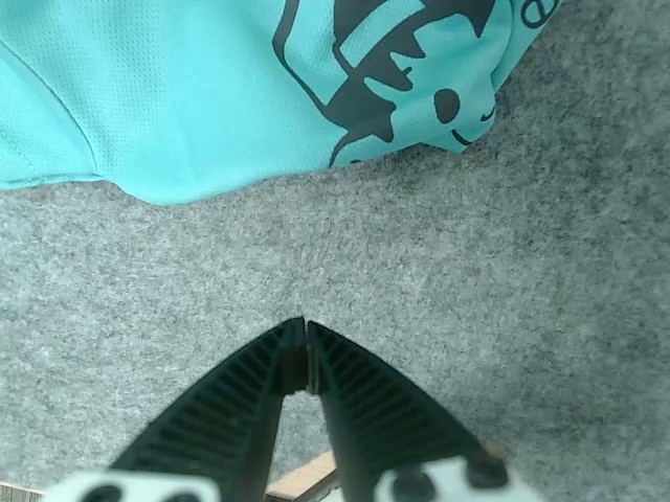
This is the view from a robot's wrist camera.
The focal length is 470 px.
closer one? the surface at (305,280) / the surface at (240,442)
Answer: The surface at (240,442) is closer to the camera.
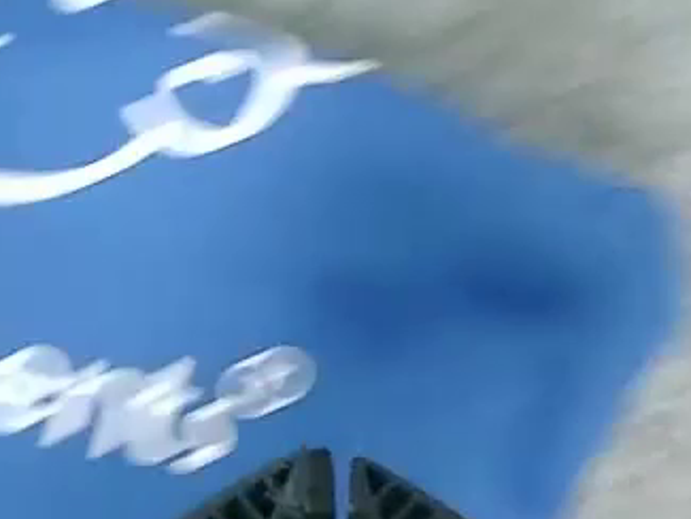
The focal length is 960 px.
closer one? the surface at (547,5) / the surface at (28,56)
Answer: The surface at (28,56) is closer to the camera.
